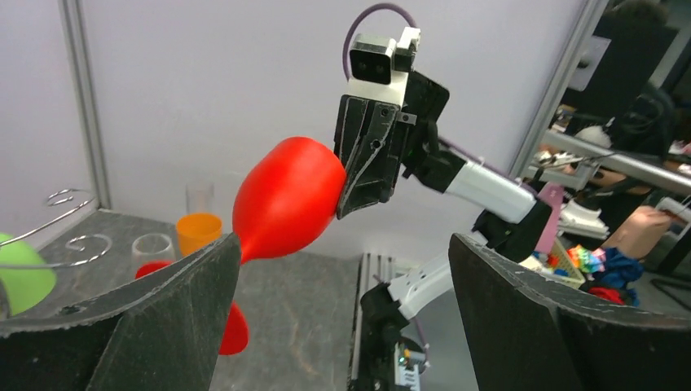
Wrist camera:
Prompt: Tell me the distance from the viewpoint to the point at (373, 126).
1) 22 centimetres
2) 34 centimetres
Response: 2)

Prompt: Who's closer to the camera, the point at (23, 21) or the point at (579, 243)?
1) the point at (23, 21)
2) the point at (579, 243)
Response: 1)

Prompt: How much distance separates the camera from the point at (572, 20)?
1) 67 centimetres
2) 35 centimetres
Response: 1)

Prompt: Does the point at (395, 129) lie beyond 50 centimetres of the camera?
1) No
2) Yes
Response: 1)

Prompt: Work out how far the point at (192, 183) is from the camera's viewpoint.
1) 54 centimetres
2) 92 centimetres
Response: 2)

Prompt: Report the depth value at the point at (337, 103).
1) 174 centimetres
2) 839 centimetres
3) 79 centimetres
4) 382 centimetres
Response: 3)

